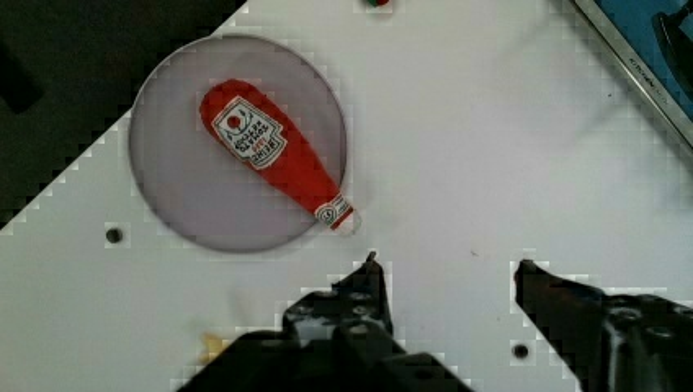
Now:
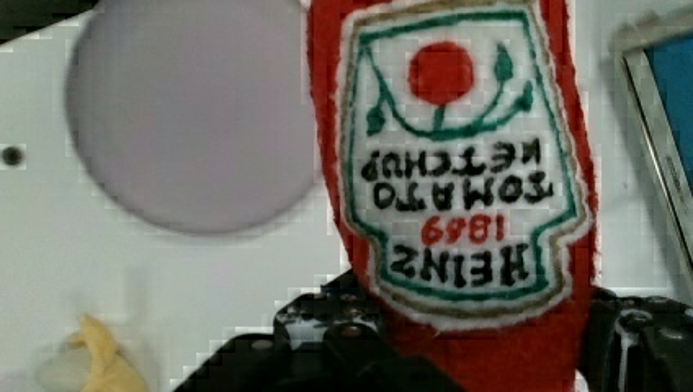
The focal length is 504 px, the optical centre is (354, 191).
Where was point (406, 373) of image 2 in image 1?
on the gripper
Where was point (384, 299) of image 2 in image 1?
moved
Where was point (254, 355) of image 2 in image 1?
on the gripper
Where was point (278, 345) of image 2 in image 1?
on the gripper
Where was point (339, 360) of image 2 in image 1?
on the gripper
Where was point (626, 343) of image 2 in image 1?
on the gripper
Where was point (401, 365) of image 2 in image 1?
on the gripper
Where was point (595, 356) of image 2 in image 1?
on the gripper
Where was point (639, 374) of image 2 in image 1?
on the gripper
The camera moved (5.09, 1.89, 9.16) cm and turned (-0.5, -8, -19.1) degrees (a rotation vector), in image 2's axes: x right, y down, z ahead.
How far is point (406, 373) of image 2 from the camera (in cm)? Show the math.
In image 1: it moves with the camera, so can't triangulate
Estimated depth ≈ 8.6 cm
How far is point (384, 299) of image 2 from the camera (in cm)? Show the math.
In image 1: it moved, so can't triangulate
Estimated depth ≈ 14.3 cm
